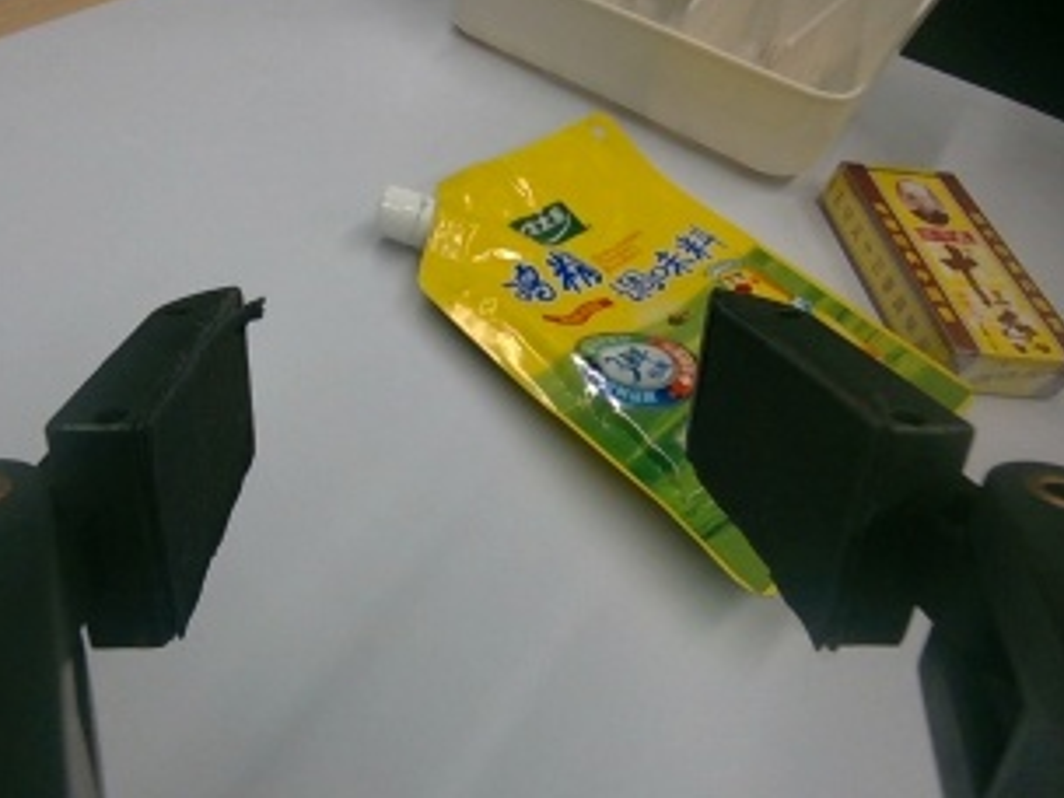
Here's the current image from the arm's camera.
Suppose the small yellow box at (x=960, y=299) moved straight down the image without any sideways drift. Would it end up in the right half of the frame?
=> yes
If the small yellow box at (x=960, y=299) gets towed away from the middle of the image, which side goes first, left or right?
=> right
